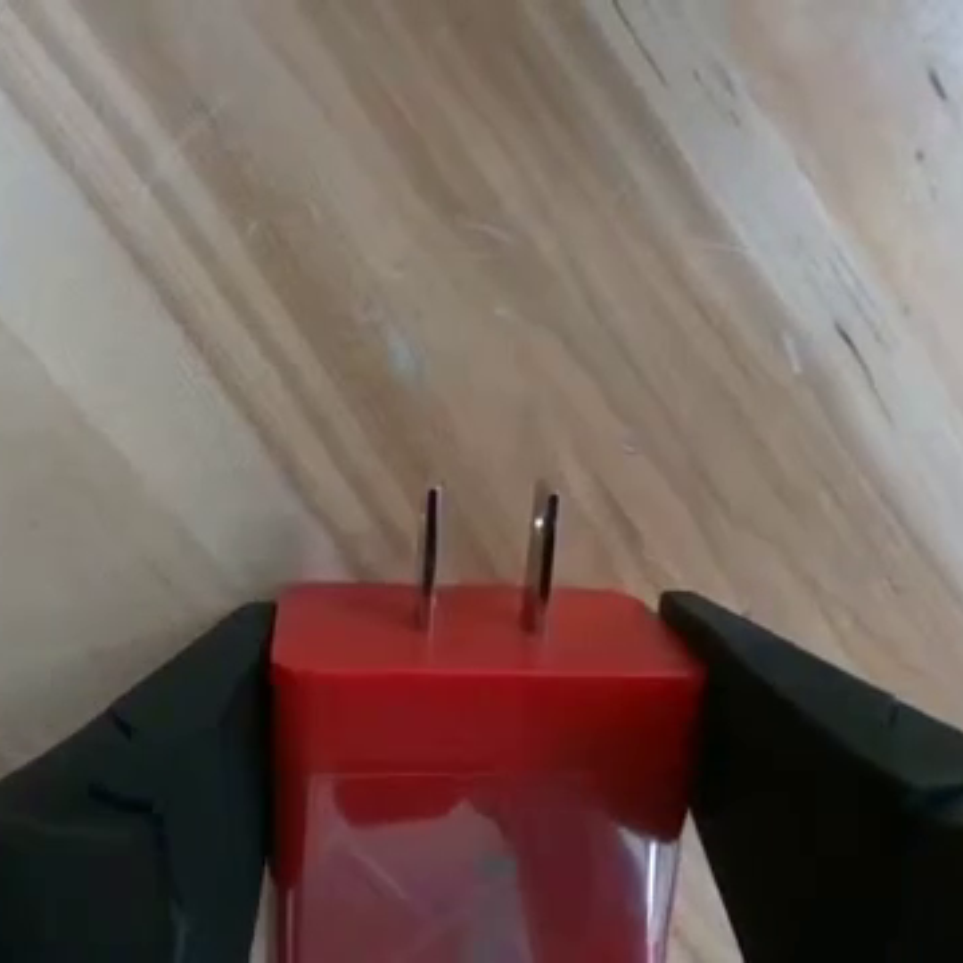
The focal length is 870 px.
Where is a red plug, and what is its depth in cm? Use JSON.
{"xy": [485, 723], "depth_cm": 8.1}
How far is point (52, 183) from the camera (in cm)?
9.4
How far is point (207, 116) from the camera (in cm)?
9.4
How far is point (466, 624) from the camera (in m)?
0.093
